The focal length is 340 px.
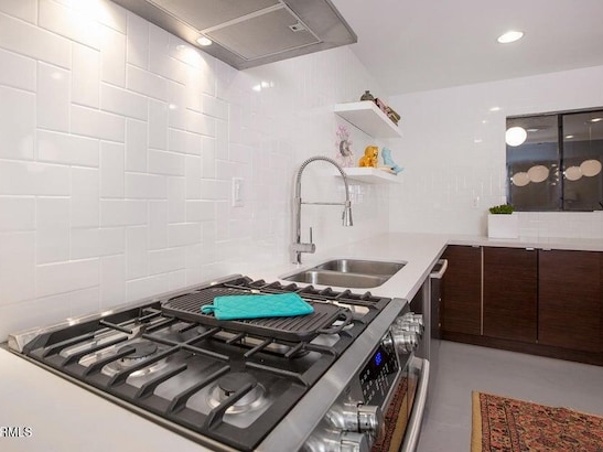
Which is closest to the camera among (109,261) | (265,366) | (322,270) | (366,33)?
(265,366)

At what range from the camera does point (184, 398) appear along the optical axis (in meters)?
0.49

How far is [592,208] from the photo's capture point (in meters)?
3.04

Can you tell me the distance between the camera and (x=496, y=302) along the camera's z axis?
2807 millimetres

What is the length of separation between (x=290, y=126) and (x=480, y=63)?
2119mm

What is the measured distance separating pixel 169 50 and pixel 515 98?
335cm

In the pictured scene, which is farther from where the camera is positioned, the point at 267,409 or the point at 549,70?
the point at 549,70

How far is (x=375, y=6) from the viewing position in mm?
2084

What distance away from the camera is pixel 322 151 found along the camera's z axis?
86.1 inches

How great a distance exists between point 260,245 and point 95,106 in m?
0.84

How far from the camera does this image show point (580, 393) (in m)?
2.16

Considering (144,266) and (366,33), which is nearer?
(144,266)

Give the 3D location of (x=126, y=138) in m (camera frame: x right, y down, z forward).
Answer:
(-0.49, -0.25, 0.98)

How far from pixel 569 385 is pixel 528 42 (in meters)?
2.45

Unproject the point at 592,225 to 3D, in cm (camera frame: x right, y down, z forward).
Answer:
(258, 0, 300)

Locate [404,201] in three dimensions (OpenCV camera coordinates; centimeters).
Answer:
(114, -28, 380)

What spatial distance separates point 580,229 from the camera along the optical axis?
3029 mm

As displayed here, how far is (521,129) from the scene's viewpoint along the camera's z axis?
130 inches

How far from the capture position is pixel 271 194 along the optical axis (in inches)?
64.5

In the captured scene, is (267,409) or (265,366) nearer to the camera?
(267,409)

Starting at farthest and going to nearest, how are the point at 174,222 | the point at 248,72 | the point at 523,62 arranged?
the point at 523,62, the point at 248,72, the point at 174,222

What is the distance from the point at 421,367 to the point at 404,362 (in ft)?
0.98

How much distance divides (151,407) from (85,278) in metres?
0.53
